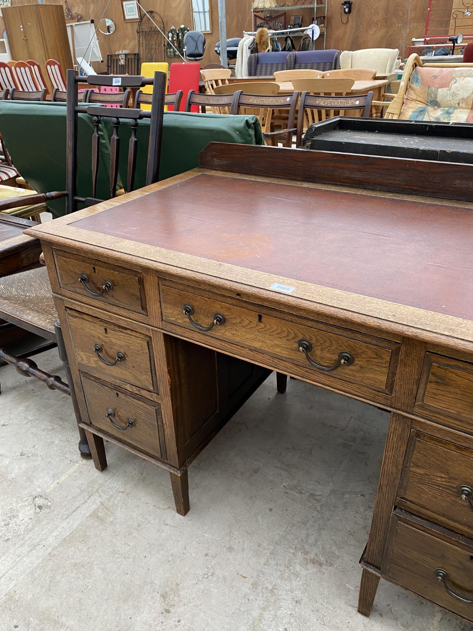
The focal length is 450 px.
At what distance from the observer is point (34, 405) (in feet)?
5.90

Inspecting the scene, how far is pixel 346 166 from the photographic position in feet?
3.94

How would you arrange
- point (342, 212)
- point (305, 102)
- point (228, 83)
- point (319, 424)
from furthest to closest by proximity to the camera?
point (228, 83) > point (305, 102) > point (319, 424) > point (342, 212)

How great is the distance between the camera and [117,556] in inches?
48.3

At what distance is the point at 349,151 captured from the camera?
1361mm

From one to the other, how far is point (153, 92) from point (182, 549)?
4.47 feet

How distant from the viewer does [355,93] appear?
3.70 meters

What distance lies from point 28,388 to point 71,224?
108 cm

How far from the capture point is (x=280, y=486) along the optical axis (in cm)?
143

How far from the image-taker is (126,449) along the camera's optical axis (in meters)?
1.37

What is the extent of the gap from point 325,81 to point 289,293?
3.20 metres

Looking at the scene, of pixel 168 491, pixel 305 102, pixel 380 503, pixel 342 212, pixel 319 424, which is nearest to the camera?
pixel 380 503

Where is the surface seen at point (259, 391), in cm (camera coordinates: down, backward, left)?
(32, -186, -10)

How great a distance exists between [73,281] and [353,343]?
722 mm

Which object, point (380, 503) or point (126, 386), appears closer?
point (380, 503)

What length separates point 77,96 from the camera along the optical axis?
5.39 ft

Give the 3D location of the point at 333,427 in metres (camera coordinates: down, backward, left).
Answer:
(0.42, -1.67, -0.36)

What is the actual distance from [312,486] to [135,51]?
11.7 meters

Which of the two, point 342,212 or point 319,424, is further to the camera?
point 319,424

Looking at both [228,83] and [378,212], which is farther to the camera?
[228,83]

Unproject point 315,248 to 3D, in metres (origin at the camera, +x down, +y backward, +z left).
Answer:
(-0.14, -0.90, -0.16)

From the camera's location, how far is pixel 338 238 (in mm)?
937

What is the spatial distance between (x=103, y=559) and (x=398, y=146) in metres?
1.42
